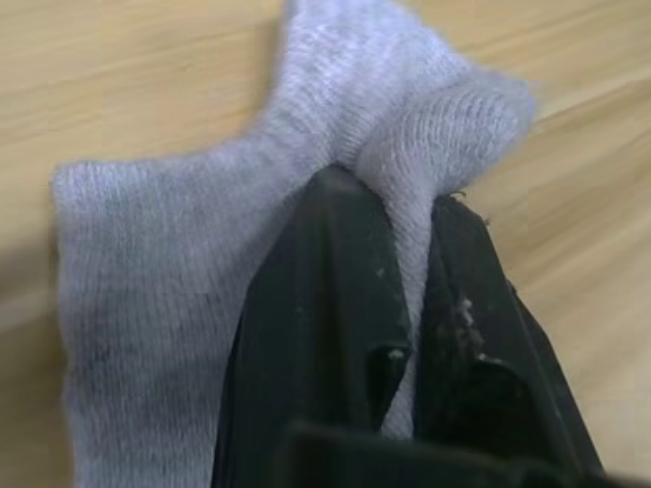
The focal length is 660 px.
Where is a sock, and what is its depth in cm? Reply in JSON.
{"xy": [165, 239], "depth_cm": 9.1}
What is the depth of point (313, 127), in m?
0.101
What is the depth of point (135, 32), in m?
0.121
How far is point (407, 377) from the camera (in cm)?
6.9
